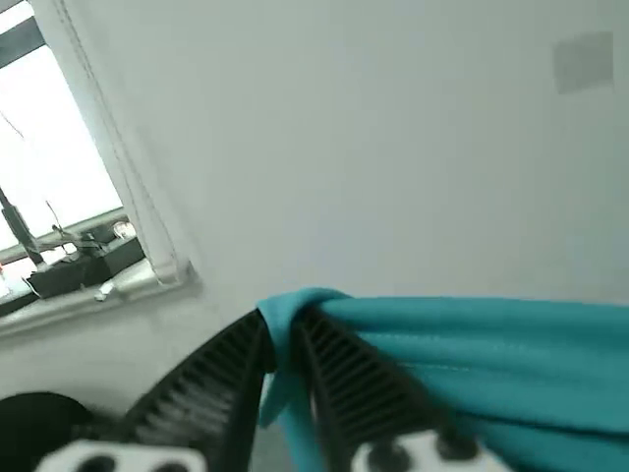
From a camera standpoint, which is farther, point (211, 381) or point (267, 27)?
point (267, 27)

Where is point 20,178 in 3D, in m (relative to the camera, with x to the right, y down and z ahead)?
(-0.548, -0.109, 0.831)

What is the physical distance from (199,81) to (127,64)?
0.09 meters

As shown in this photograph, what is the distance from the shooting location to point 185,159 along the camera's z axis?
1.889 feet

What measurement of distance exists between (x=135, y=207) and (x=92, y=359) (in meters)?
0.33

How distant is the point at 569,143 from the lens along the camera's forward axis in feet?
1.70

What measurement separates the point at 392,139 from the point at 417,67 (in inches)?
3.32

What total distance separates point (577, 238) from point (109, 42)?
62.1cm

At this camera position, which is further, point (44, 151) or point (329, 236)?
point (44, 151)

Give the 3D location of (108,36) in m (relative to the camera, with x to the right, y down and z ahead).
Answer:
(-0.248, -0.242, 0.538)

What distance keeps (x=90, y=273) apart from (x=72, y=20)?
40.0cm

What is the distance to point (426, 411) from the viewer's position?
0.09 meters

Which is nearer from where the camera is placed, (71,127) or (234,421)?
(234,421)

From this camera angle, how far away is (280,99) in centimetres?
54.1

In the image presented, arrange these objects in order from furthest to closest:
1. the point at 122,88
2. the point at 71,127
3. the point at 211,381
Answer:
the point at 71,127 → the point at 122,88 → the point at 211,381

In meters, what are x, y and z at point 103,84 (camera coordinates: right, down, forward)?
(-0.261, -0.190, 0.556)

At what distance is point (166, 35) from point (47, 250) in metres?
0.53

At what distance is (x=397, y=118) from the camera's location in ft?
1.75

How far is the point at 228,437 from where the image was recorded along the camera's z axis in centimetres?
8.2

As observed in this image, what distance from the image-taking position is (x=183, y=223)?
23.98 inches

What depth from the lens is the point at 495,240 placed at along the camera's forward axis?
566 mm

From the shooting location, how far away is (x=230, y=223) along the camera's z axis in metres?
0.60

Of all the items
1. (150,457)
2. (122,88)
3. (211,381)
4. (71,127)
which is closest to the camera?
(150,457)
